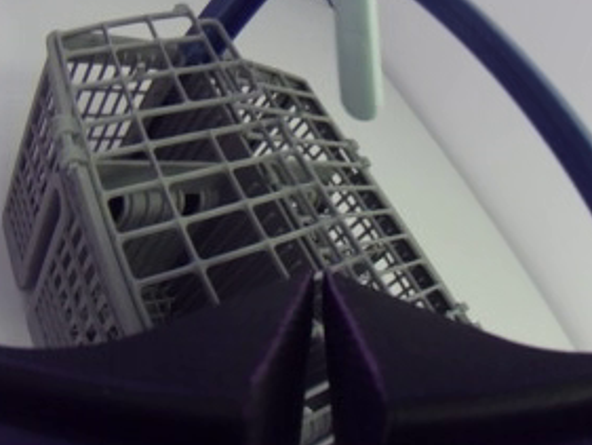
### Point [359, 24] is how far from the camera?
11.2cm

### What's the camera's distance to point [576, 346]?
57.4cm

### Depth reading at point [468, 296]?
47.8cm

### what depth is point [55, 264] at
16.0cm

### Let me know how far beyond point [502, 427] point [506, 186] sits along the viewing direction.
59.8cm

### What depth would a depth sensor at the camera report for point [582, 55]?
53.9cm

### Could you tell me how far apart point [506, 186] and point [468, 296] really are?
23.7cm

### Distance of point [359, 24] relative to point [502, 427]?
10.1cm

